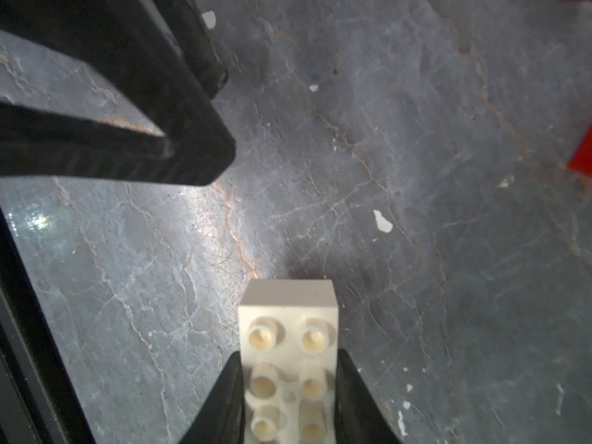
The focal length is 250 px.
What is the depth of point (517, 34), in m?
0.10
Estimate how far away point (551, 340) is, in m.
0.12
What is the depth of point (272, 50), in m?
0.11
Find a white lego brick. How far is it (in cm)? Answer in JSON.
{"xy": [288, 312], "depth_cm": 7.7}
